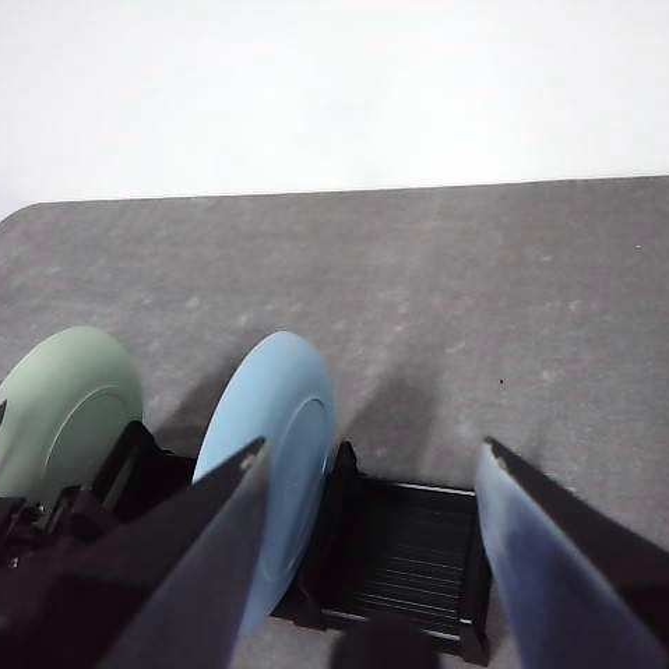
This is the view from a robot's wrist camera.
* **the blue plate located at (278, 393) distance along gripper axis:** 8.4 in.
* **the blue plate located at (278, 393) lateral offset:** 2.2 in left.
